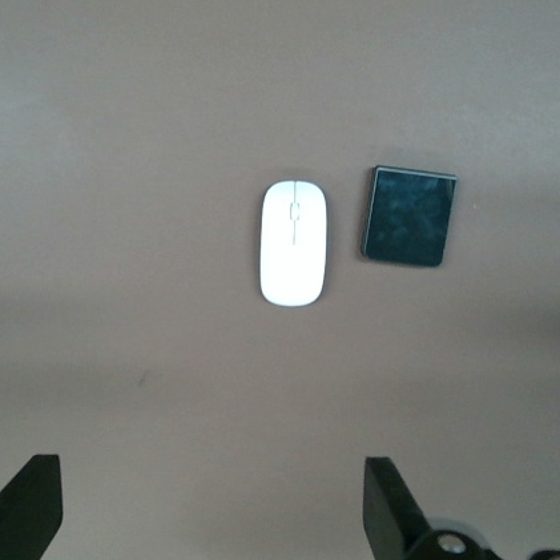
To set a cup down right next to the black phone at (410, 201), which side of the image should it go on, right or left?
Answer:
Right
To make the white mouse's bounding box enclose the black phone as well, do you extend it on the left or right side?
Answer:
Right
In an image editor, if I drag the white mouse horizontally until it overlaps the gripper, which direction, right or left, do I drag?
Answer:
Left
